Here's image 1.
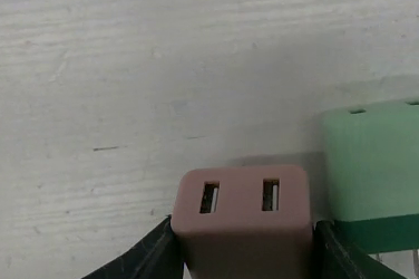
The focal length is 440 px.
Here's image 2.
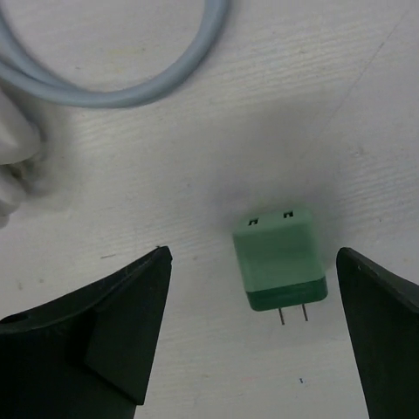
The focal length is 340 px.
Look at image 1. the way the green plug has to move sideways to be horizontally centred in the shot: left.
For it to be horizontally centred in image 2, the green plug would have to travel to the left.
